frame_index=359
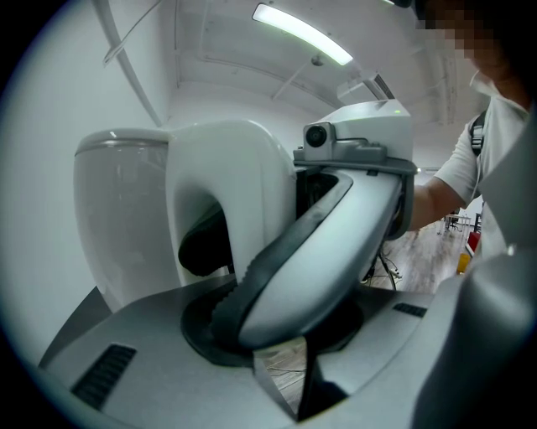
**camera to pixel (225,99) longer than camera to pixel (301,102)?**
no

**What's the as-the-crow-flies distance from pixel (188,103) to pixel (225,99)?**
0.59 m

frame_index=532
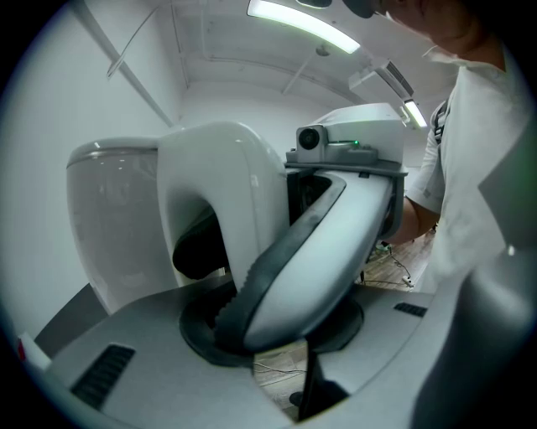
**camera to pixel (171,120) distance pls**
1.21 m

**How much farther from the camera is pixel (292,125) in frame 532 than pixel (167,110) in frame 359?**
0.75 m

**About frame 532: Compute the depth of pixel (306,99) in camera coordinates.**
1.97 m

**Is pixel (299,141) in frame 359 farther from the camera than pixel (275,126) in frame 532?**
yes

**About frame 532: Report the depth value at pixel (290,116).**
1.96 m

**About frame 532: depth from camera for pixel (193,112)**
1.49 m

